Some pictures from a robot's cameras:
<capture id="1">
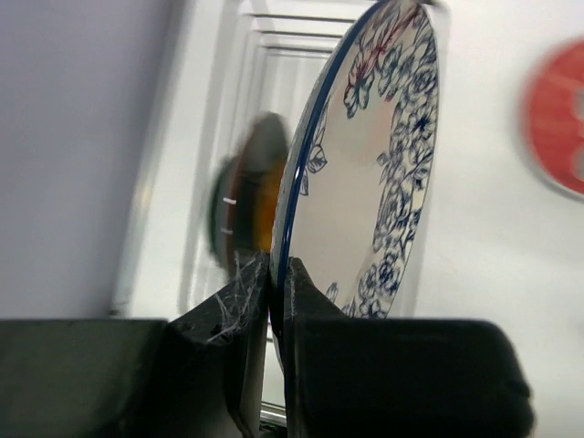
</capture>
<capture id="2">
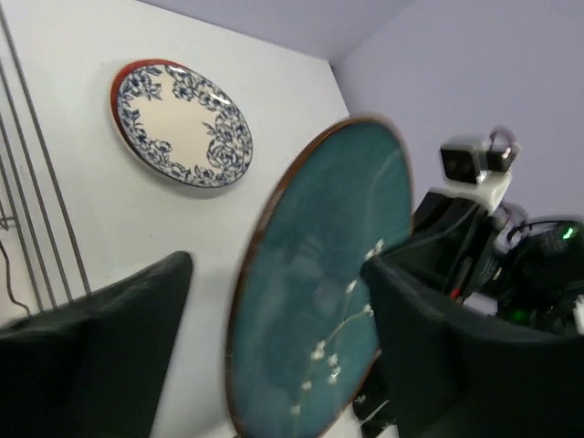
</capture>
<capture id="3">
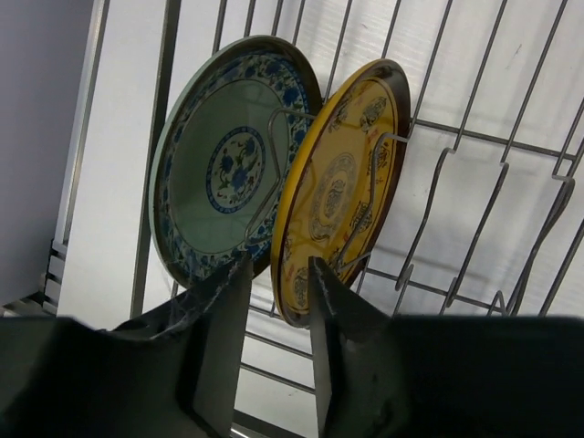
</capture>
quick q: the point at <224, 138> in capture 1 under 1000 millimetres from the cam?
yes
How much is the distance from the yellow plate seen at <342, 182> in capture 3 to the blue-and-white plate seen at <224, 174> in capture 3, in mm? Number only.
68
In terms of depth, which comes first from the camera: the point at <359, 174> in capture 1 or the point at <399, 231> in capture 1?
point at <359, 174> in capture 1
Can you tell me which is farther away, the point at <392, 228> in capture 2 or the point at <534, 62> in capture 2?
point at <534, 62> in capture 2
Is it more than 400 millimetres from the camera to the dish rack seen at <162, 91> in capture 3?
no
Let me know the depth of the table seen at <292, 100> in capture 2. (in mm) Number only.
809
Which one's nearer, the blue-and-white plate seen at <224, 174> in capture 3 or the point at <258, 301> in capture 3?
blue-and-white plate seen at <224, 174> in capture 3
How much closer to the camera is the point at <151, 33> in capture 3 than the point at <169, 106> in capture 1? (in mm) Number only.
254
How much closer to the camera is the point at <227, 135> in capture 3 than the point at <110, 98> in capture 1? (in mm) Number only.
321
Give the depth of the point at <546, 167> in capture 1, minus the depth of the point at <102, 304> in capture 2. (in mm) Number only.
379
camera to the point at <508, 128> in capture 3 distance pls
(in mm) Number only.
242
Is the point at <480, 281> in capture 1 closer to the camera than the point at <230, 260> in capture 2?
yes
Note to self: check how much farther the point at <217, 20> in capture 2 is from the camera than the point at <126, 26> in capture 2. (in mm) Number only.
138
